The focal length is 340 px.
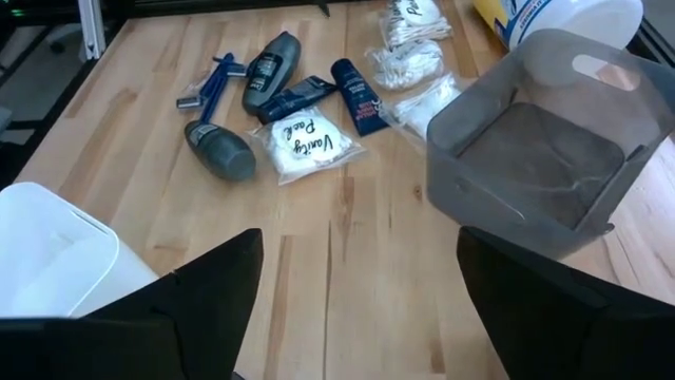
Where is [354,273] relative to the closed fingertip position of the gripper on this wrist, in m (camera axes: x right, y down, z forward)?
(0.006, 0.054, 0.182)

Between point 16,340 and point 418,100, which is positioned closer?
point 16,340

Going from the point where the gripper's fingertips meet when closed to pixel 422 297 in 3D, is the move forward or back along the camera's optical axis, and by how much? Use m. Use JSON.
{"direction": "forward", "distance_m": 0.166}

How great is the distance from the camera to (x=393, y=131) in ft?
1.244

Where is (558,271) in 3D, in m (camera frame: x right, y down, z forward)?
(0.048, 0.018, 0.073)

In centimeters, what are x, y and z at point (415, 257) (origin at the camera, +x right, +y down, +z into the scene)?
(6.8, 5.9, 29.5)

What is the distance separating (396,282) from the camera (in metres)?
0.284

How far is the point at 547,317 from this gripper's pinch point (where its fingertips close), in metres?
0.052

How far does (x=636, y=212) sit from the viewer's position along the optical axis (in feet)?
0.982

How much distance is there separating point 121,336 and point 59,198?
285 millimetres

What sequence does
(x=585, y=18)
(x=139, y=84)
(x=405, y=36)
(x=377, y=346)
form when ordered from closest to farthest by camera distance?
(x=377, y=346) → (x=585, y=18) → (x=405, y=36) → (x=139, y=84)

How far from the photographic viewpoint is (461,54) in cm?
44.5

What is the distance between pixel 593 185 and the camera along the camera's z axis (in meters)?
0.316

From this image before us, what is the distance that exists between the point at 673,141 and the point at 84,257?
1.900 ft

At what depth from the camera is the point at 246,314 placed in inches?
3.57

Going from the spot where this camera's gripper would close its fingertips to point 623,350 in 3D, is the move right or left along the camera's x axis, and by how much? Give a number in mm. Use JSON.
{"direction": "right", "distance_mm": 35}

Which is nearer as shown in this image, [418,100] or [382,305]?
[382,305]

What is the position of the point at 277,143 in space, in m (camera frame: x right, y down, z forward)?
(-0.058, -0.045, 0.346)

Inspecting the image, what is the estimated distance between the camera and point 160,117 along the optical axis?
1.399 feet

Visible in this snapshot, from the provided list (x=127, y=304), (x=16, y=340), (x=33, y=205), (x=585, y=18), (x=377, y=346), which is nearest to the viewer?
(x=16, y=340)

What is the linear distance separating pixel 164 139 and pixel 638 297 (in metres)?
0.434

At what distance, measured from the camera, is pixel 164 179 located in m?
0.368

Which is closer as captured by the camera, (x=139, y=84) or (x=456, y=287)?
(x=456, y=287)

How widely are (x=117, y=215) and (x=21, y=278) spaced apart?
3.46 inches

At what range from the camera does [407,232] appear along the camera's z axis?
1.012 ft

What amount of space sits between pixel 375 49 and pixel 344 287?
324 mm
